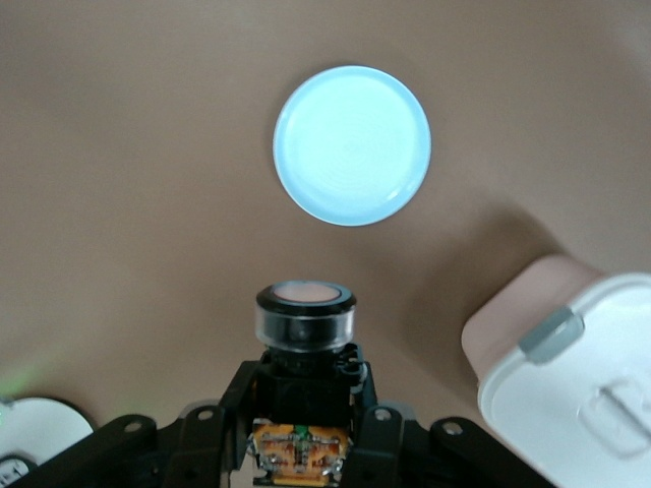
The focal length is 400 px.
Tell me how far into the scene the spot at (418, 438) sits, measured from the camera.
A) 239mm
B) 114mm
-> B
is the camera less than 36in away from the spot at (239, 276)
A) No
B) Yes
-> B
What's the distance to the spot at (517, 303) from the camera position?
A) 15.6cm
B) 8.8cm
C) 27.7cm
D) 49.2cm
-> D
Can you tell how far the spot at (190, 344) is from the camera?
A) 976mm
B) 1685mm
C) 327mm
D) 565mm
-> D
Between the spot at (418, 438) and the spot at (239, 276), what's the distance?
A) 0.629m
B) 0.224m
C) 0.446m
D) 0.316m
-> C
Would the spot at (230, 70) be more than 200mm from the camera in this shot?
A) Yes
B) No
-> A
